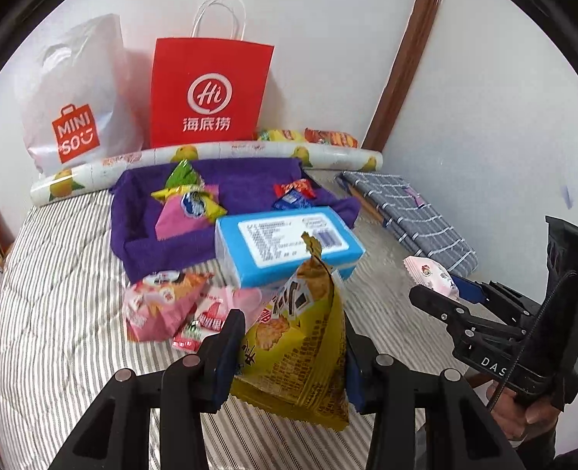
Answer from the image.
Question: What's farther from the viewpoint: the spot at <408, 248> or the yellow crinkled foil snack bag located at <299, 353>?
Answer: The spot at <408, 248>.

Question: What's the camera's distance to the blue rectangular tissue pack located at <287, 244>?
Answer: 243mm.

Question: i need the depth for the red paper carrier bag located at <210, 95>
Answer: 372mm.

